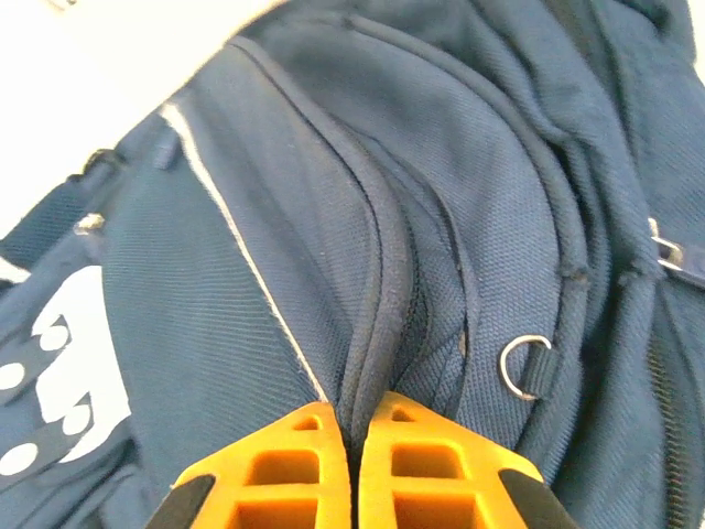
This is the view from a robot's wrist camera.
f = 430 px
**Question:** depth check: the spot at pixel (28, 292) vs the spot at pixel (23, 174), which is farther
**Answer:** the spot at pixel (23, 174)

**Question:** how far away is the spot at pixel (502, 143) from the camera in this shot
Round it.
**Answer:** 5 inches

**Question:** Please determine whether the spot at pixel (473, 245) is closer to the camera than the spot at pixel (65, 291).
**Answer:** yes

